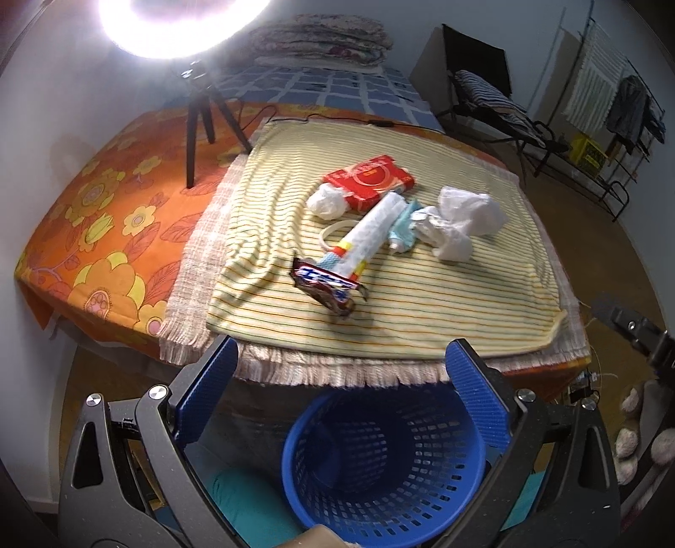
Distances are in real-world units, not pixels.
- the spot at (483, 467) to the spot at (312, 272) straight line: 30.7 centimetres
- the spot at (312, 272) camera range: 22.4 centimetres
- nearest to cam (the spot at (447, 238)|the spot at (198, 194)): the spot at (447, 238)
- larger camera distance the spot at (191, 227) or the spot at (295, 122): the spot at (295, 122)
